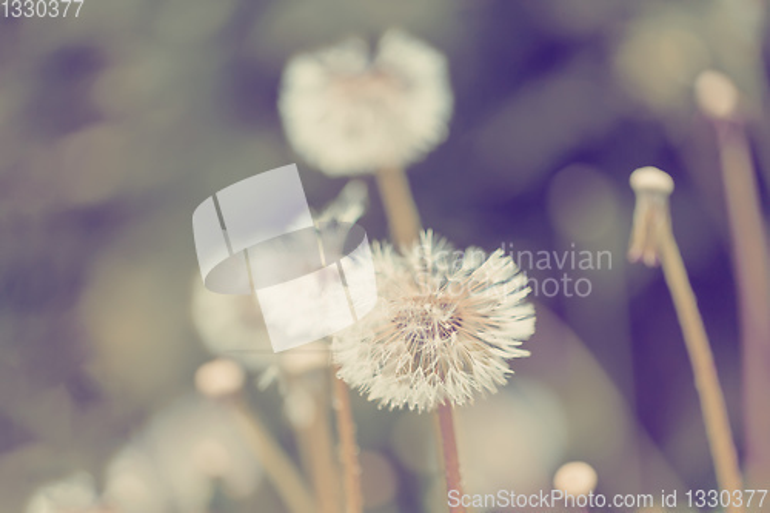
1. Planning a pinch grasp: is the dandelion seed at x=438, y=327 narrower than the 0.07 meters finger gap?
yes
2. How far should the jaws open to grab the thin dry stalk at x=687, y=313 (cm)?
~0.4 centimeters
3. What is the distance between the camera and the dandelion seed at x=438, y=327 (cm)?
~18.4 centimeters
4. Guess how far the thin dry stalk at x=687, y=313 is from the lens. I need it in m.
~0.189 meters
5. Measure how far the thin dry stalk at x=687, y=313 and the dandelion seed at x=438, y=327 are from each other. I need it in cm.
~5.2 centimeters
